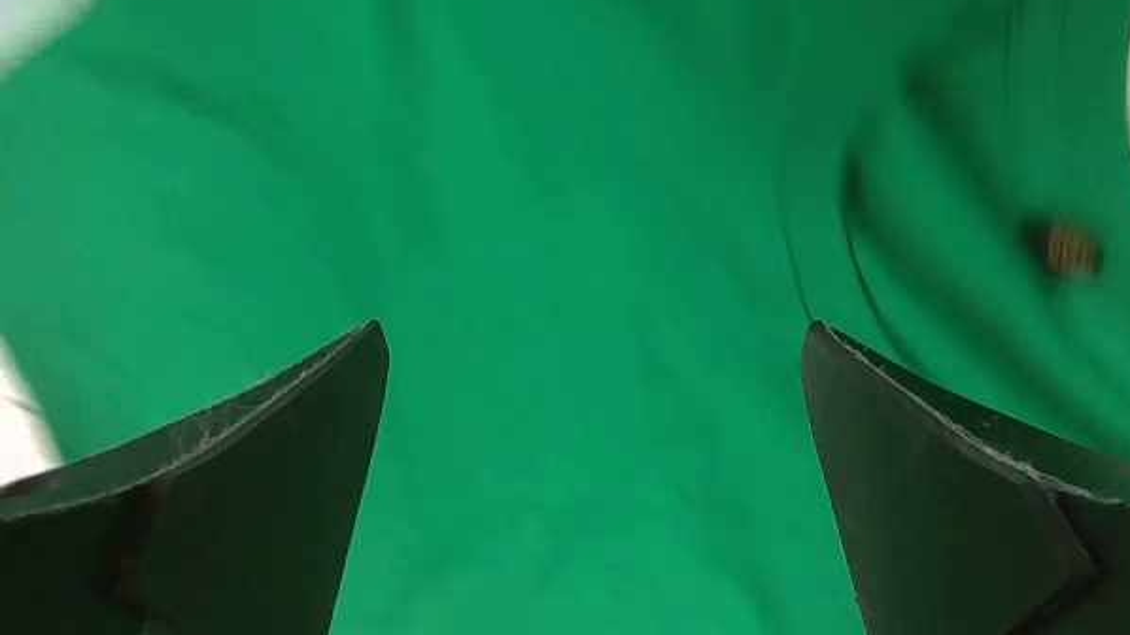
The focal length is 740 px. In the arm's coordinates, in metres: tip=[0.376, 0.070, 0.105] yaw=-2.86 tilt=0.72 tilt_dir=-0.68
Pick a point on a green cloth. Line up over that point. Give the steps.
Green cloth: at (598, 89)
Where the gripper would land: (726, 234)
Offset right in the picture ≈ -0.044 m
Offset up in the picture ≈ 0.043 m
Picture right, in the arm's axes = (cos(yaw), sin(yaw)) = (cos(-2.86), sin(-2.86)) = (-0.961, -0.278)
Picture up, in the arm's axes = (-sin(yaw), cos(yaw)) = (0.278, -0.961)
Move = offset right × picture right + offset up × picture up = -0.044 × (-0.961, -0.278) + 0.043 × (0.278, -0.961) = (0.054, -0.029) m
Goal = tip + move = (0.376, 0.070) + (0.054, -0.029) = (0.430, 0.041) m
Distance to move = √(0.054² + (-0.029)²) = 0.061 m
Lined up to begin with (within 0.02 m)? 0.061 ≥ 0.02, so no
